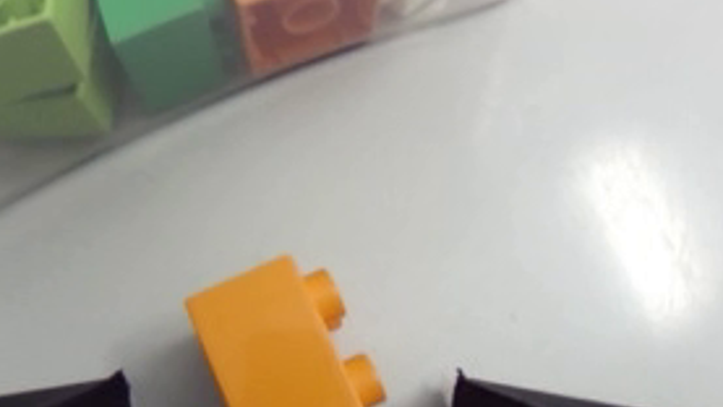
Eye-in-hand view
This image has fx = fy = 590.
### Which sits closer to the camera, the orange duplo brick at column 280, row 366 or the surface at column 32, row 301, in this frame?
The orange duplo brick at column 280, row 366

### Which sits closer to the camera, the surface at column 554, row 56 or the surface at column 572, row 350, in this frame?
The surface at column 572, row 350

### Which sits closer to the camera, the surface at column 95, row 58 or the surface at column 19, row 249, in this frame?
The surface at column 95, row 58

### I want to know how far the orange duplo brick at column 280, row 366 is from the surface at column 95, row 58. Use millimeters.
61 millimetres

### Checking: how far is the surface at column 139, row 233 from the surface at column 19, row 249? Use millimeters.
31 millimetres

